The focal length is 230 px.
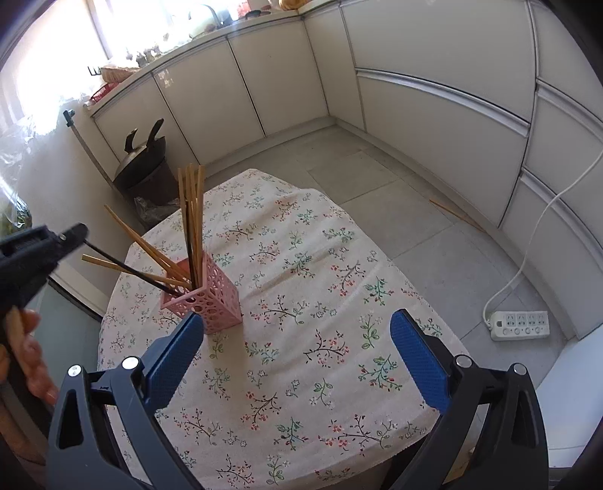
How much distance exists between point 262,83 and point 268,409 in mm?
1285

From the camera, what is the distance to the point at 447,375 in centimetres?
5.9

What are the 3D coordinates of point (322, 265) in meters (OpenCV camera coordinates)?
(0.038, 0.024, 0.350)

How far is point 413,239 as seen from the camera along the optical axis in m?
0.638

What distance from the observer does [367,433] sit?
0.616ft

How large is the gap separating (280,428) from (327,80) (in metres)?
1.344

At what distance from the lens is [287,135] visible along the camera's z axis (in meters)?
1.231

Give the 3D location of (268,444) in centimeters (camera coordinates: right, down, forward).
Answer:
(-3.5, 23.3, 20.4)

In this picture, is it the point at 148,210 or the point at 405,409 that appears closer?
the point at 405,409

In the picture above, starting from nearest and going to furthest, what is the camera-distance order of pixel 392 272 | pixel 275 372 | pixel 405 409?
pixel 405 409 < pixel 275 372 < pixel 392 272

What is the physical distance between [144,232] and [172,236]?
70.0cm

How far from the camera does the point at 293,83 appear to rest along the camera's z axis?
1010 millimetres

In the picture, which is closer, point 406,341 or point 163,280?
point 406,341

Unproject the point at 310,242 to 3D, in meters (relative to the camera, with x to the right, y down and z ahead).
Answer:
(0.021, -0.011, 0.379)

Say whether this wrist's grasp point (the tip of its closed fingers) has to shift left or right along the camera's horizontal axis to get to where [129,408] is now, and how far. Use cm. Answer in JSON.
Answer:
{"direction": "left", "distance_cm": 5.0}

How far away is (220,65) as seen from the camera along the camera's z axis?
81.8 centimetres

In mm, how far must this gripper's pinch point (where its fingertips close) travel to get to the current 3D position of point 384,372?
177

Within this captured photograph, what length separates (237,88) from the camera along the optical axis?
93.7 centimetres

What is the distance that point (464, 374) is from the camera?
0.055m

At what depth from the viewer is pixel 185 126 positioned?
976 millimetres

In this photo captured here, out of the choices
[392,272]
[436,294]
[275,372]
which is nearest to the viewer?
[275,372]

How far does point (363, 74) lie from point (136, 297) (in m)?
1.043

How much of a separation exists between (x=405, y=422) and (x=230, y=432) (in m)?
0.214

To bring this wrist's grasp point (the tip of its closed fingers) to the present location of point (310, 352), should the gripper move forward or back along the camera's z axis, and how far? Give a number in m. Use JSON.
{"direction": "forward", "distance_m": 0.144}

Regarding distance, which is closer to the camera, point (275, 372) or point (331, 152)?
point (275, 372)

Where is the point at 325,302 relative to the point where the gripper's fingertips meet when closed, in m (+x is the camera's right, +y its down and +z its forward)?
(0.037, 0.036, 0.181)

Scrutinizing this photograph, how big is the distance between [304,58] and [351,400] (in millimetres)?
1367
